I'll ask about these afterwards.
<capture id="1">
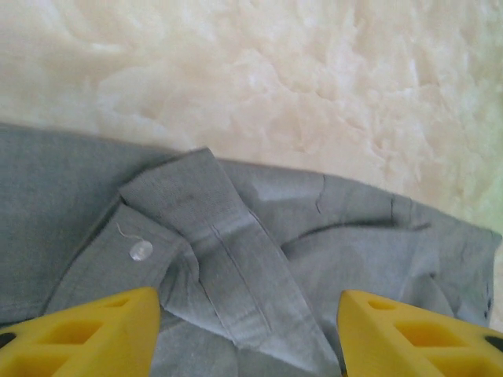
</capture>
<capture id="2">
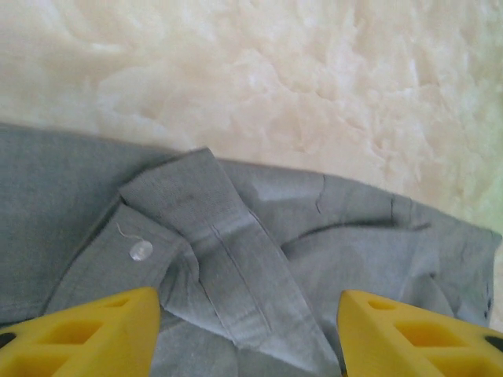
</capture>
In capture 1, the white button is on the left.
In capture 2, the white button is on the left.
